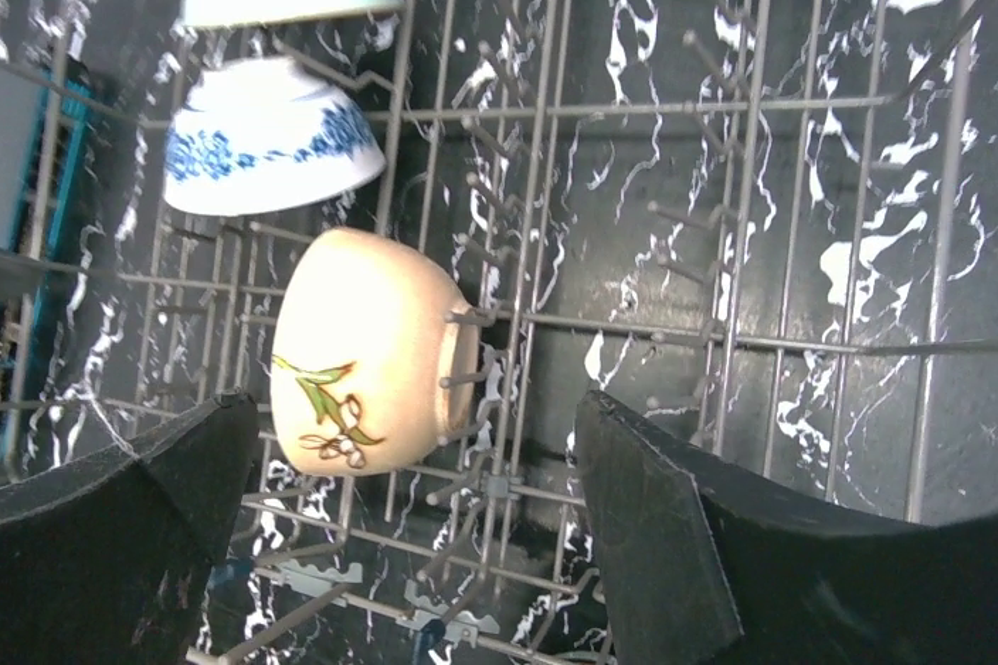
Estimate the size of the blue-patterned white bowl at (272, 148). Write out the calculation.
True span ≈ 9.8 cm
Edge pixels: (167, 150), (364, 117)
Apparent span = √((364 - 167)² + (150 - 117)²) = 200 px
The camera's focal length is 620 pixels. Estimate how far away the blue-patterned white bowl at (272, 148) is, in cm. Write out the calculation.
Depth = focal length · true span / apparent span = 620 · 9.8 / 200 = 30.4 cm
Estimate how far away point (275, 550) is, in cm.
40.8
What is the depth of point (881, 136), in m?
0.30
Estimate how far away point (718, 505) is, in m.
0.08
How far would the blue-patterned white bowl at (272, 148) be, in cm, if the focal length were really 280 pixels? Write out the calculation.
Depth = focal length · true span / apparent span = 280 · 9.8 / 200 = 13.7 cm
